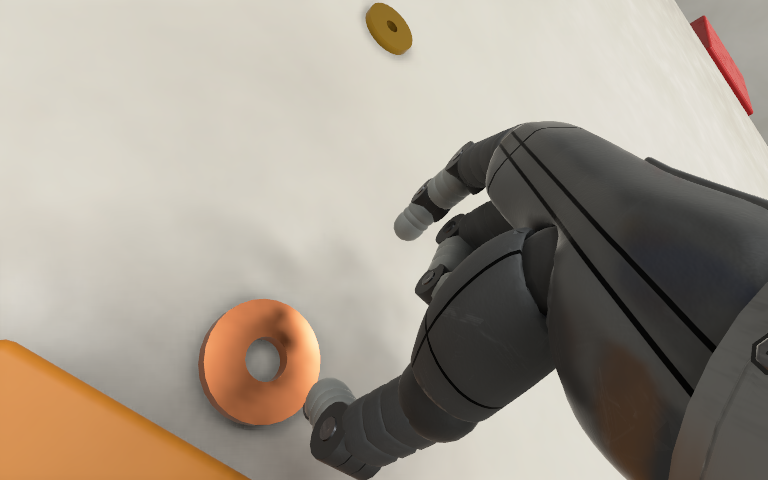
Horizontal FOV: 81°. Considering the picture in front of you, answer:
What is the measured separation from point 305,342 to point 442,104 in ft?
0.63

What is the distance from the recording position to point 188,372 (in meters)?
0.15

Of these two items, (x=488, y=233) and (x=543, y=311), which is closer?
(x=543, y=311)

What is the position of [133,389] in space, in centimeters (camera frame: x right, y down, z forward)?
(-7.7, 4.6, 13.9)

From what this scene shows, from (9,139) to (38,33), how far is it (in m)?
0.04

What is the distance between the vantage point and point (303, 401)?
165 mm

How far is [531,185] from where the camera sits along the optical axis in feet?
0.29

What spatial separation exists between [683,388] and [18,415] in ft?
0.32

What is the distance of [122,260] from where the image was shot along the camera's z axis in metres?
0.15

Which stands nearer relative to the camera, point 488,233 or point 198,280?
point 488,233

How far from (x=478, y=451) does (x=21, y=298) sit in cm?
19.3

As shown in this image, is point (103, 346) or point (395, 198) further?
point (395, 198)

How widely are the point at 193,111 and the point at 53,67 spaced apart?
0.153 feet

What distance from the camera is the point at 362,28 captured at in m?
0.27

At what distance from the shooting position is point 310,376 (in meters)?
0.17

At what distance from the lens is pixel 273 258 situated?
184 mm

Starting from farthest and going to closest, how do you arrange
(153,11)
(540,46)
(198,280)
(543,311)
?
(540,46) > (153,11) > (198,280) > (543,311)

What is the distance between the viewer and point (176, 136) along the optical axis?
0.17m

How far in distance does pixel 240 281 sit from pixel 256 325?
0.063 feet

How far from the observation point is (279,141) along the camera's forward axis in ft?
0.67

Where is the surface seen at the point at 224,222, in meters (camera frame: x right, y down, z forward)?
(-0.062, -0.007, 0.176)

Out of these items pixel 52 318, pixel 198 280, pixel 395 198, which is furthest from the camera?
pixel 395 198

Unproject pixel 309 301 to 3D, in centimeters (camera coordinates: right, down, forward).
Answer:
(-3.1, 2.6, 18.7)
